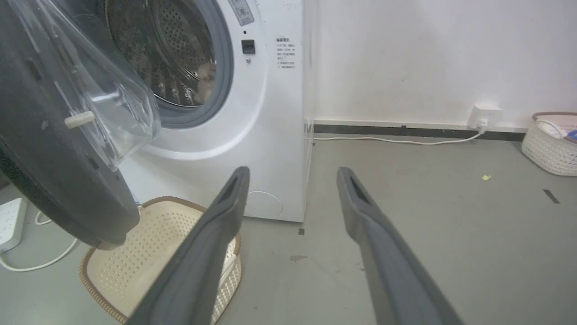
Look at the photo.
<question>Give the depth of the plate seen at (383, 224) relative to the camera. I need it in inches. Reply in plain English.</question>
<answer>I can't find the plate in this picture.</answer>
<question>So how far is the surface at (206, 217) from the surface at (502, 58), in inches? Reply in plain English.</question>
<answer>Estimated: 44.7 inches.</answer>
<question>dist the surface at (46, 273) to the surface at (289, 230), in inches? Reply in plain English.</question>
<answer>I get 27.0 inches.</answer>
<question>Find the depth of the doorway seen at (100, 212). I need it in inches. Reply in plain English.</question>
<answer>I can't answer that: there isn't a doorway in the photo.</answer>
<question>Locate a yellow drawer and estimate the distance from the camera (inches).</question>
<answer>I can't find the yellow drawer in this picture.</answer>
